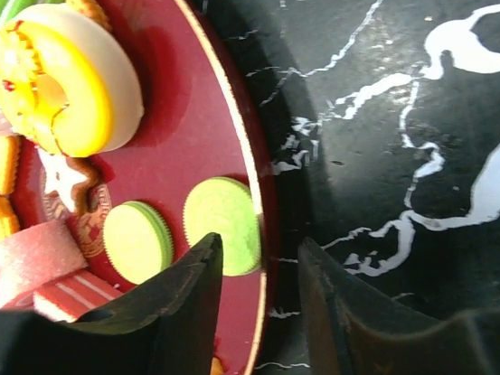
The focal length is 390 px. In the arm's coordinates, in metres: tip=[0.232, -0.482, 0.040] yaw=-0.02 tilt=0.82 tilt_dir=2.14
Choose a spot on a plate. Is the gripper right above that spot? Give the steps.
Plate: at (196, 143)
Spot straight below the gripper: (260, 240)
Offset right in the picture ≈ -0.044 m
Offset up in the picture ≈ 0.033 m
Picture right, in the arm's axes = (cos(yaw), sin(yaw)) = (cos(-0.02), sin(-0.02)) = (1.000, -0.020)
Picture up, in the arm's axes = (-sin(yaw), cos(yaw)) = (0.020, 1.000)
Move = offset right * picture right + offset up * picture up = -0.044 * (1.000, -0.020) + 0.033 * (0.020, 1.000) = (-0.043, 0.034) m
Goal = tip + move = (0.232, -0.482) + (-0.043, 0.034) = (0.189, -0.448) m
Distance to move = sqrt((-0.043)^2 + 0.034^2) = 0.055 m
Lined up (within 0.02 m)? 0.055 >= 0.02, so no
